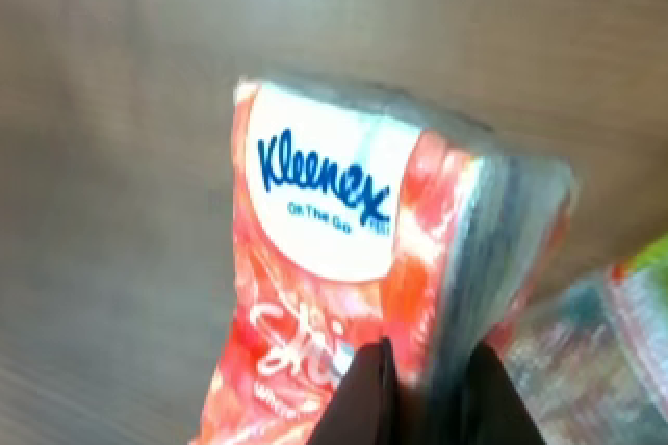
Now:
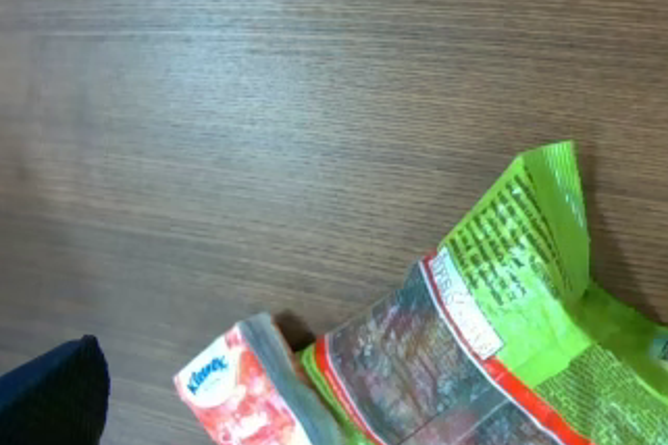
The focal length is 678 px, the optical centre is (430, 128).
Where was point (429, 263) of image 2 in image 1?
[623, 283]
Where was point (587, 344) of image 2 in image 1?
out of view
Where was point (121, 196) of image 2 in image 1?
[192, 138]
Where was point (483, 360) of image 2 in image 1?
out of view
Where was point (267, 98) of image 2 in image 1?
[383, 27]
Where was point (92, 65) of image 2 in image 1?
out of view
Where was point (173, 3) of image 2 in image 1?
out of view
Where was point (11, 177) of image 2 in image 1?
[53, 102]
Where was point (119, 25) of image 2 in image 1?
out of view
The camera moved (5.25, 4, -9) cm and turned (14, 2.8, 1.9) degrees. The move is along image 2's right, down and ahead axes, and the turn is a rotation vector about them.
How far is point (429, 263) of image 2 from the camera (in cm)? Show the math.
In image 1: (623, 283)
Lens distortion: small
Without the rotation = (623, 283) rotated by (-14, -2.8, -1.9) degrees = (612, 461)
Shift in y = 461 − 263 = 198 px
Pixels from centre = 461 − 128 = 333 px
Depth = (focal length × move down − pixels from centre × move ahead) / shift = (678 × 4 − 333 × (-9)) / 198 = (2712 − (-2997)) / 198 = 5709 / 198 = 28.8 cm
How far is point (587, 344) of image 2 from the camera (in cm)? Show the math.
In image 1: out of view, so can't triangulate
Depth by eye ≈ 24.5 cm
